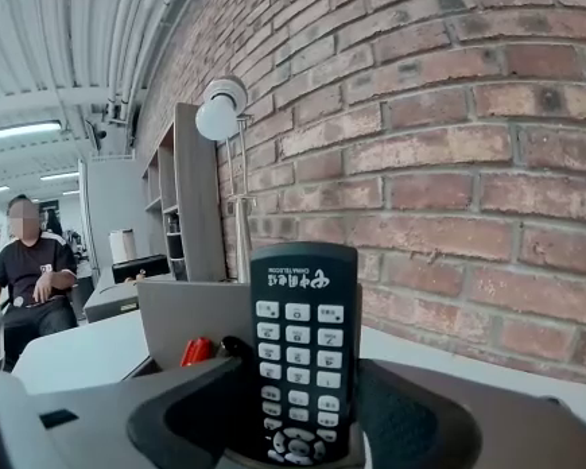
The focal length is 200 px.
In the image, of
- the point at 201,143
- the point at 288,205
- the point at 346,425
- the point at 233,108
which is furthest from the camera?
the point at 201,143

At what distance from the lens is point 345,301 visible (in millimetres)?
77

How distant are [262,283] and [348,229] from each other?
280 mm

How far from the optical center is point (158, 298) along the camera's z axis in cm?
12.4

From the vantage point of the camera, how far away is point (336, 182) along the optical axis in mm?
352

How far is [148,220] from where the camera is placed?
47.19 inches

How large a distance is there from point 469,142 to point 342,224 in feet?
0.733

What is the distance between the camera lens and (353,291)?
0.257 ft

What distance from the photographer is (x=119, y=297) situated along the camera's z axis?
17.26 inches

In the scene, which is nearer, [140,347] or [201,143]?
[140,347]

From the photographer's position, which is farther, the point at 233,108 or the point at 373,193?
the point at 373,193

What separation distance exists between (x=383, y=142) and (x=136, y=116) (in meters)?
3.745

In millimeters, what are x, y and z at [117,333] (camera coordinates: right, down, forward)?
(-367, 193, 316)

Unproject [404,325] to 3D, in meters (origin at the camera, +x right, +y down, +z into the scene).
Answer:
(0.179, 0.140, 0.280)

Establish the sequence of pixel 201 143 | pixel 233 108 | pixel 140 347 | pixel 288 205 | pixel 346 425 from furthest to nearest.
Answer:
pixel 201 143 → pixel 288 205 → pixel 140 347 → pixel 233 108 → pixel 346 425

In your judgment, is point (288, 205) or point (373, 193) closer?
point (373, 193)

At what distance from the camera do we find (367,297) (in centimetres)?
32.7

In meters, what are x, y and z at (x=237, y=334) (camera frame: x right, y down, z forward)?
(-0.036, 0.064, 0.119)

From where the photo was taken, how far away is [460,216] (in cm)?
22.1

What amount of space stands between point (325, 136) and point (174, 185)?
683 millimetres

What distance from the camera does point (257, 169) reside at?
50.7 centimetres

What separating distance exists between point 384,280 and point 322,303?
26.6 centimetres

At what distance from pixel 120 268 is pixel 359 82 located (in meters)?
0.977
